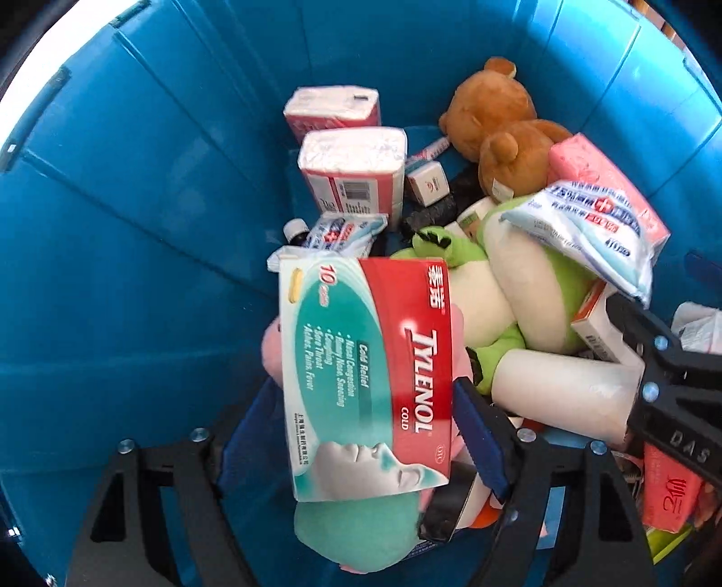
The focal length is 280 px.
Estimate how far from the lens pixel 252,396 is.
9.3 centimeters
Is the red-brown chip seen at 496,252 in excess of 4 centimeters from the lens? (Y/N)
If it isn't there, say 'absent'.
absent
I need the actual distance from pixel 385,428 to pixel 485,413, not the on-screen one.
4.0 centimeters
Point to the Tylenol box. If it isn't there, say 'absent'.
366,375
